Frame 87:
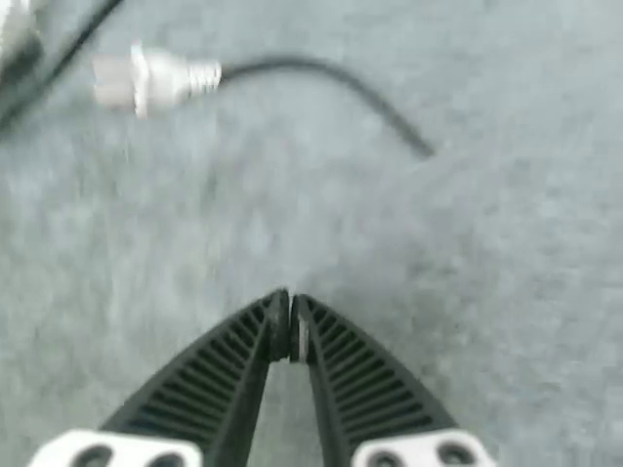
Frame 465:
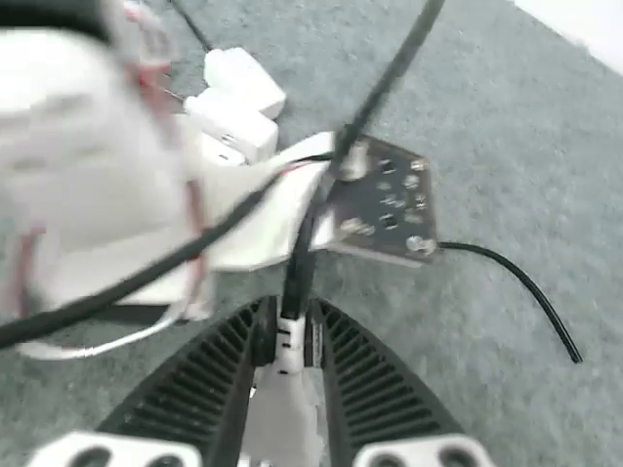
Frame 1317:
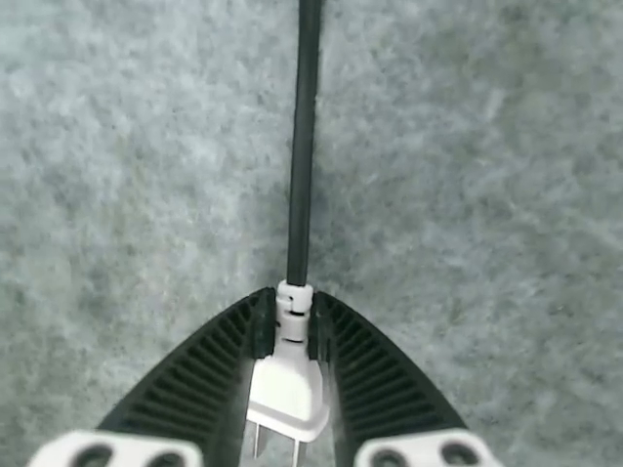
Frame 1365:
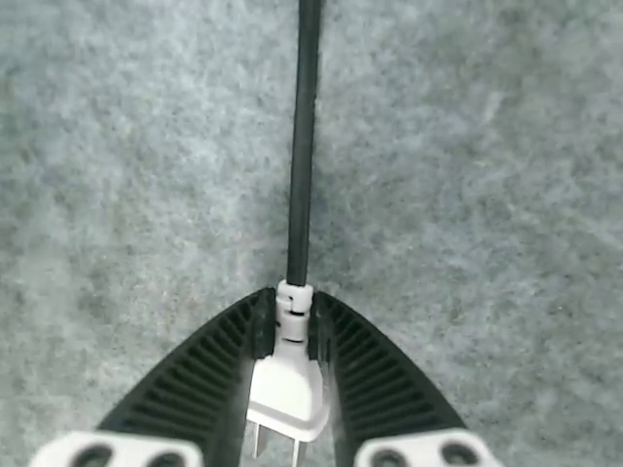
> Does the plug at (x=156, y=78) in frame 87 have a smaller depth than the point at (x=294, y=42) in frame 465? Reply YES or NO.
YES.
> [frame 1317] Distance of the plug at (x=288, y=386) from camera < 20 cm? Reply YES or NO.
YES.
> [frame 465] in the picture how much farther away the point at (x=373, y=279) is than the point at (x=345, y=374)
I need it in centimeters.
16.2 cm.
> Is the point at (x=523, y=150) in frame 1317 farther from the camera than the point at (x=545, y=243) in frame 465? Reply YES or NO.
NO.
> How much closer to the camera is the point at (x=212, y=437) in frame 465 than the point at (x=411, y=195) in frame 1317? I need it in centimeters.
4.3 cm.
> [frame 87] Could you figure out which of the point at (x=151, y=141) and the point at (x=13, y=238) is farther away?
The point at (x=151, y=141).
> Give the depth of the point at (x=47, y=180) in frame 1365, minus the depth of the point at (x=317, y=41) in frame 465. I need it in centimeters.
-20.4 cm.
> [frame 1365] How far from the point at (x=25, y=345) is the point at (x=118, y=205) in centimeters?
5.5 cm.
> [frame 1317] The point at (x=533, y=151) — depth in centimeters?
11.9 cm.
